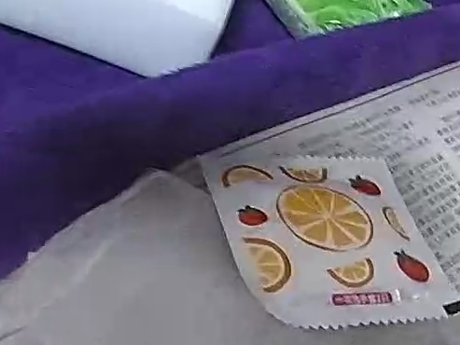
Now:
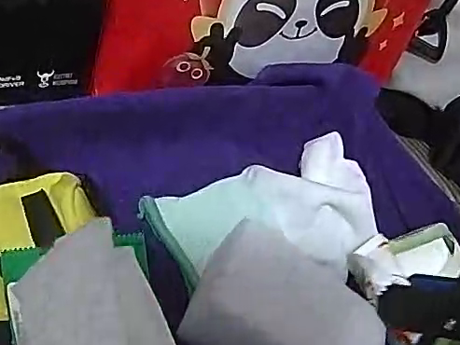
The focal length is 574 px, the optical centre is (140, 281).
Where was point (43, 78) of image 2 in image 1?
out of view
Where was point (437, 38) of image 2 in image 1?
out of view
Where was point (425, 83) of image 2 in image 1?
out of view
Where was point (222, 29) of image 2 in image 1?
out of view
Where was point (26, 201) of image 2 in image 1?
out of view
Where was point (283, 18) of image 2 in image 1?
out of view
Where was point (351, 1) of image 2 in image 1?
out of view
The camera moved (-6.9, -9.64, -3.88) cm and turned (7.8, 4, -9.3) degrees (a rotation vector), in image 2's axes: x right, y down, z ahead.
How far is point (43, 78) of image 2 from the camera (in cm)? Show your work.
Same point in image 1: out of view, so can't triangulate
Depth by eye ≈ 30.4 cm
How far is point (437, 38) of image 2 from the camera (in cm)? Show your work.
Same point in image 1: out of view, so can't triangulate
Depth by eye ≈ 35.3 cm
